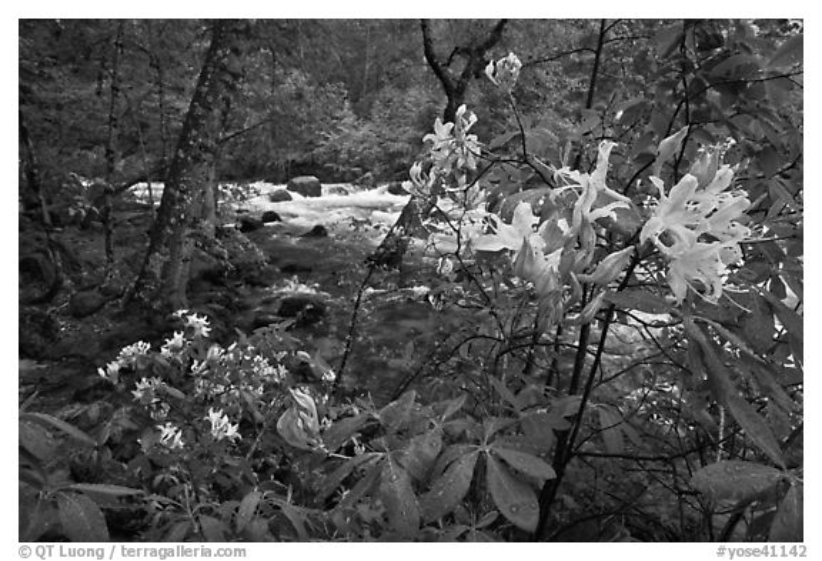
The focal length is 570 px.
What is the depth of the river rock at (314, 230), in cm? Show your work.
Endpoints: (300, 235), (328, 235)
True size ≈ 35.0 cm
Size in the image = 328 - 300 = 28 px
Distance from the camera = focal length × true size / size in the image = 570 × 35.0 / 28 = 712.5 cm
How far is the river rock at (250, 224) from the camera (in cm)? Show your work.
Endpoints: (238, 225), (263, 225)
True size ≈ 34.1 cm
Size in the image = 263 - 238 = 25 px
Distance from the camera = focal length × true size / size in the image = 570 × 34.1 / 25 = 777.5 cm
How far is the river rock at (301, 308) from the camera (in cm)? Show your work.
Endpoints: (277, 308), (325, 312)
True size ≈ 37.2 cm
Size in the image = √((325 - 277)² + (312 - 308)²) = 48 px
Distance from the camera = focal length × true size / size in the image = 570 × 37.2 / 48 = 441.8 cm
